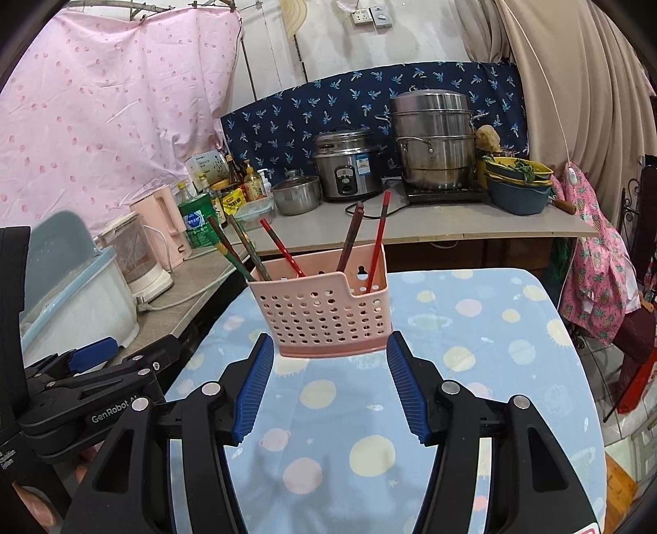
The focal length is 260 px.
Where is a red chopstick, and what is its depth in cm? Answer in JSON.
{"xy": [265, 225], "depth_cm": 35.8}
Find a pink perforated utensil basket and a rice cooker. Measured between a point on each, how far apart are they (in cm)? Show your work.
Pink perforated utensil basket: pixel (322, 314), depth ≈ 33.9 cm
Rice cooker: pixel (345, 156), depth ≈ 80.6 cm
Difference in the image plane ≈ 46.4 cm
Depth difference = 80.6 - 33.9 = 46.7 cm
Total distance = √(difference in the image plane² + depth difference²) = √(46.4² + 46.7²) = 65.8 cm
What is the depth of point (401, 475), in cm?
20.4
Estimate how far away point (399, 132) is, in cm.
70.4
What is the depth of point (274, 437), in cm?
27.6
